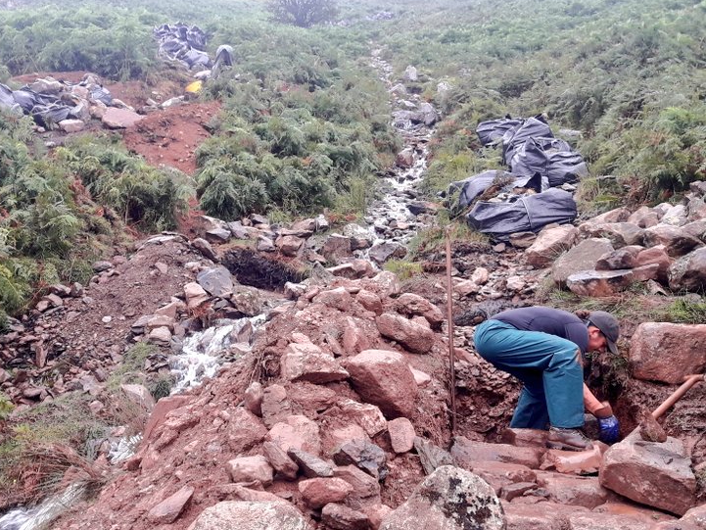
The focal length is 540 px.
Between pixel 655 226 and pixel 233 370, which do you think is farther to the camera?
pixel 655 226

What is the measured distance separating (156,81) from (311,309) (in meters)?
11.7

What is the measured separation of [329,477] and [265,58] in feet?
49.6

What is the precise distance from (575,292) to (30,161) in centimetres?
721

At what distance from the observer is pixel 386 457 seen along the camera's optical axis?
9.04 feet

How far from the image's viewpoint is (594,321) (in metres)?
3.85

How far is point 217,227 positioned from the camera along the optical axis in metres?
7.92

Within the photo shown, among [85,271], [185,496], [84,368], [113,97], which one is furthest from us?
[113,97]

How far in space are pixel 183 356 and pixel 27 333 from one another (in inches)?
68.3

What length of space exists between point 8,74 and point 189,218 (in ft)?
24.1

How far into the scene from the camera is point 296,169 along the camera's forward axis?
9.43 m

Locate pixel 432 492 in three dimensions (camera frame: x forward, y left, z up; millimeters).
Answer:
(2076, -293, -854)

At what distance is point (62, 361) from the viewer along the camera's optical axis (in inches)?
206

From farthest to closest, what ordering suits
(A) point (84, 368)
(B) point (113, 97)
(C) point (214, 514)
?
(B) point (113, 97)
(A) point (84, 368)
(C) point (214, 514)

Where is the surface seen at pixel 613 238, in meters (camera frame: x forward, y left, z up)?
(5.67, -2.57, 0.26)

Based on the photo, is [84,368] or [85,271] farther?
[85,271]

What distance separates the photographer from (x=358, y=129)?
1173 cm

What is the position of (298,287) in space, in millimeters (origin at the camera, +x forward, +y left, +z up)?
(6517, 674, -273)

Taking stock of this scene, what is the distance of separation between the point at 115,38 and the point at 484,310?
535 inches

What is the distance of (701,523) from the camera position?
1.94m

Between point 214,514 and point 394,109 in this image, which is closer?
point 214,514

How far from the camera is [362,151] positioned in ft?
35.6

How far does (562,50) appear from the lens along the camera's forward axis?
1568 centimetres
